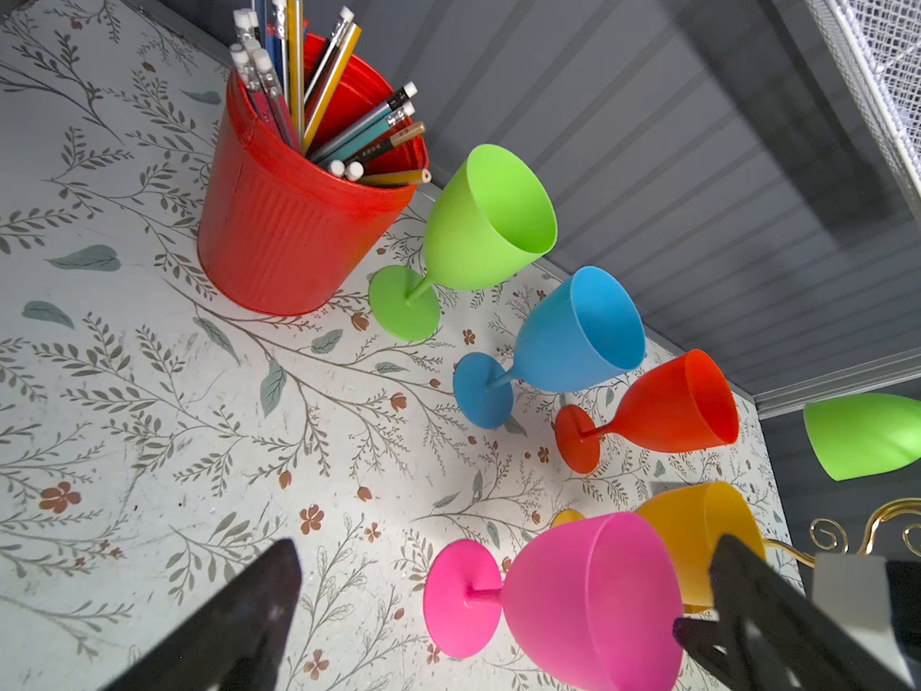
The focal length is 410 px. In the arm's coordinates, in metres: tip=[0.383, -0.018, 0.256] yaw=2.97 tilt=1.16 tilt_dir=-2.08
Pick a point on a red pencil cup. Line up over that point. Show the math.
Red pencil cup: at (292, 224)
Going straight down, the gripper lands at: (262, 599)
Offset right in the image ≈ -0.055 m (measured parallel to the ground, though from here the point appears right of the landing spot)
Offset up in the image ≈ 0.167 m
Image right, in the arm's axes = (cos(yaw), sin(yaw)) = (cos(2.97), sin(2.97)) = (-0.985, 0.171)
Image up, in the arm's axes = (-sin(yaw), cos(yaw)) = (-0.171, -0.985)
Move = offset right × image right + offset up × image up = -0.055 × (-0.985, 0.171) + 0.167 × (-0.171, -0.985) = (0.026, -0.174) m
Target = tip + move = (0.383, -0.018) + (0.026, -0.174) = (0.409, -0.192) m
Length of the move = √(0.026² + (-0.174)²) = 0.176 m
Lined up already (within 0.02 m)? 0.176 ≥ 0.02, so no
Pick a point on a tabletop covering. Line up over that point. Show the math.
Tabletop covering: at (144, 427)
Going straight down, the gripper lands at: (262, 599)
Offset right in the image ≈ -0.089 m
Offset up in the image ≈ 0.081 m
Image right, in the arm's axes = (cos(yaw), sin(yaw)) = (cos(2.97), sin(2.97)) = (-0.985, 0.171)
Image up, in the arm's axes = (-sin(yaw), cos(yaw)) = (-0.171, -0.985)
Move = offset right × image right + offset up × image up = -0.089 × (-0.985, 0.171) + 0.081 × (-0.171, -0.985) = (0.074, -0.095) m
Target = tip + move = (0.383, -0.018) + (0.074, -0.095) = (0.457, -0.113) m
Length of the move = √(0.074² + (-0.095)²) = 0.120 m
Lined up already (within 0.02 m)? 0.120 ≥ 0.02, so no
